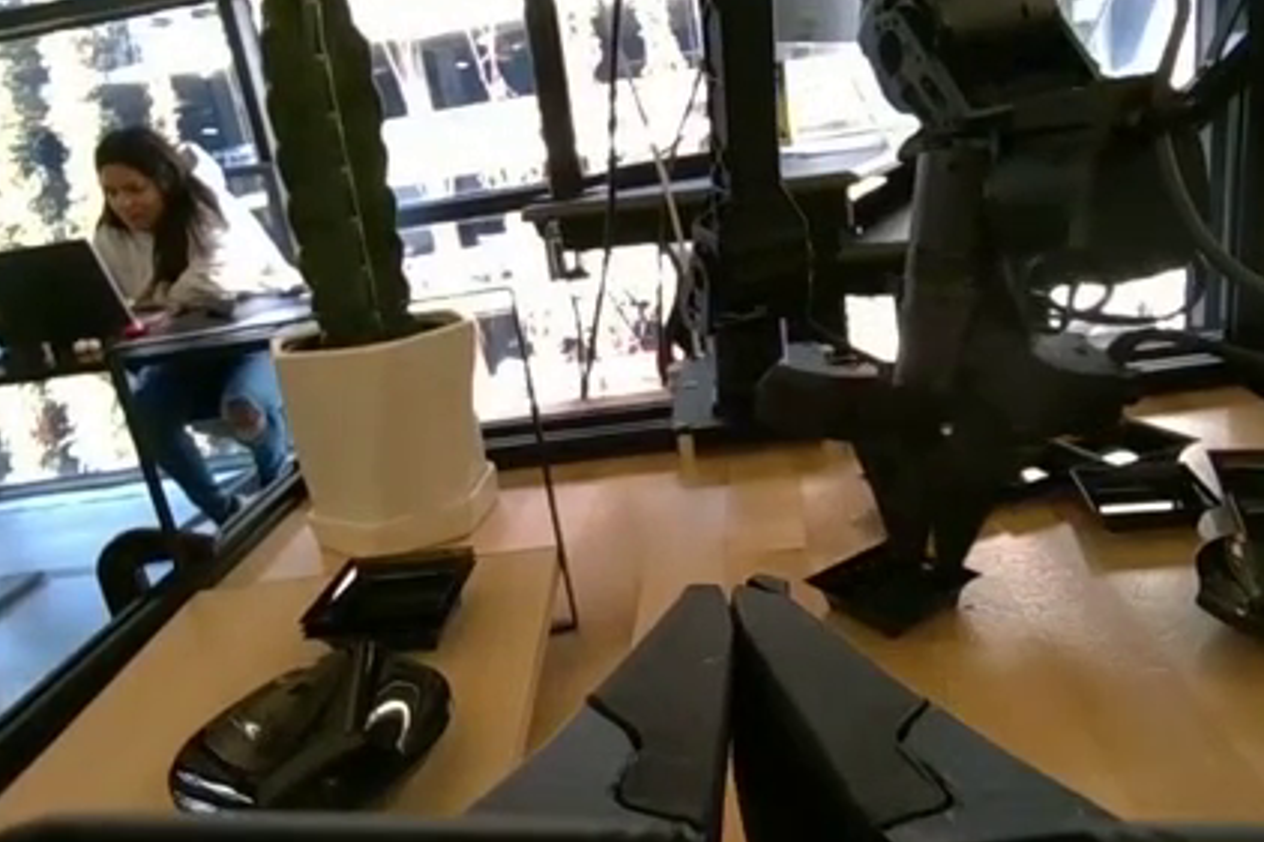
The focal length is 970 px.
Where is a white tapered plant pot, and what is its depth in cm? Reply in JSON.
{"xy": [378, 400], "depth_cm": 60.1}
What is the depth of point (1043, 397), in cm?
42.7
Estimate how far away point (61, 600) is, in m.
2.774
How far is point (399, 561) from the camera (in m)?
0.472
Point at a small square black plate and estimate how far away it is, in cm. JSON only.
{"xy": [384, 603], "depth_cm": 43.3}
